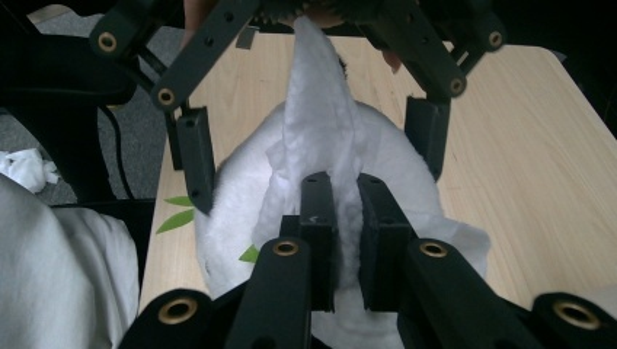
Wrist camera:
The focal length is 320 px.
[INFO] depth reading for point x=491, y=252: 0.33m.
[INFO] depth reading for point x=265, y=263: 0.06m.
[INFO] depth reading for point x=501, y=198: 0.37m.
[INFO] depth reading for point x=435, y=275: 0.06m.
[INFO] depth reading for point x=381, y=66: 0.46m.
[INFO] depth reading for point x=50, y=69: 0.33m.
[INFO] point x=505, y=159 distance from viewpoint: 0.40m.
